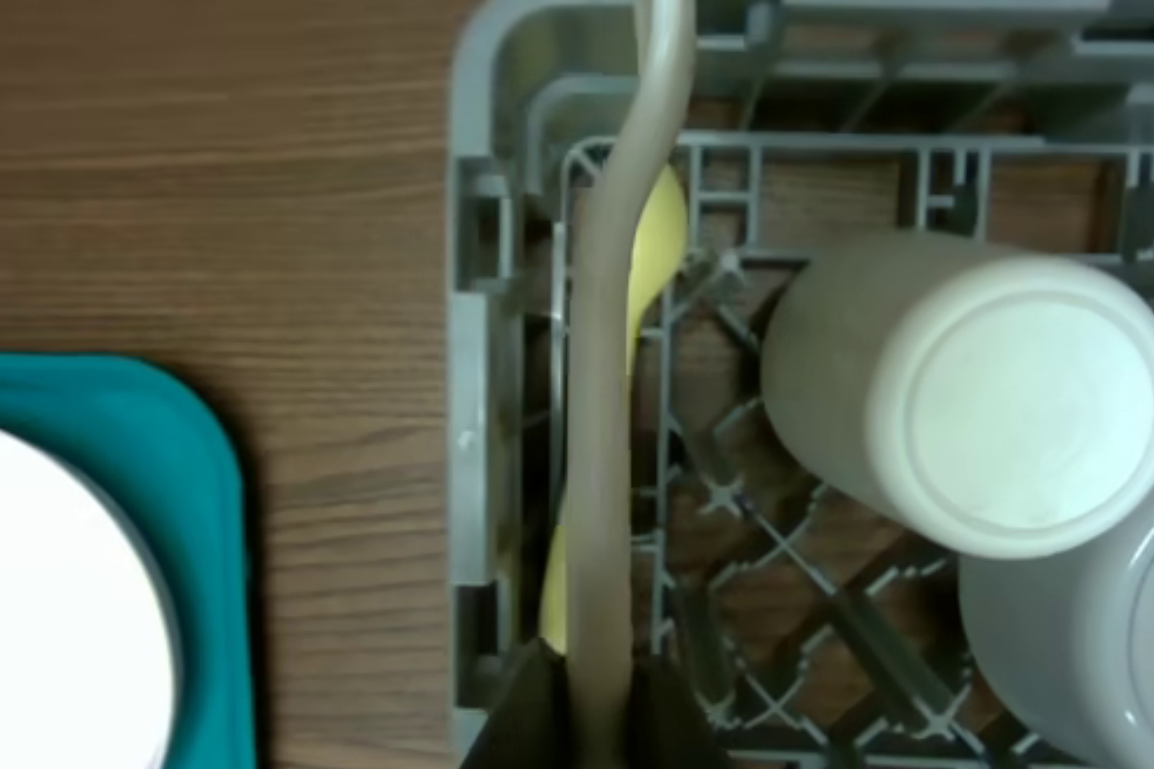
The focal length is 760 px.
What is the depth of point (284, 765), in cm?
28.9
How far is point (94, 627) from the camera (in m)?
0.280
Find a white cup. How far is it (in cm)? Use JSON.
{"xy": [969, 371], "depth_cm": 13.8}
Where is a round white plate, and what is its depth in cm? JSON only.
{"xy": [17, 667], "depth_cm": 28.4}
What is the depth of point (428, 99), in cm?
26.5
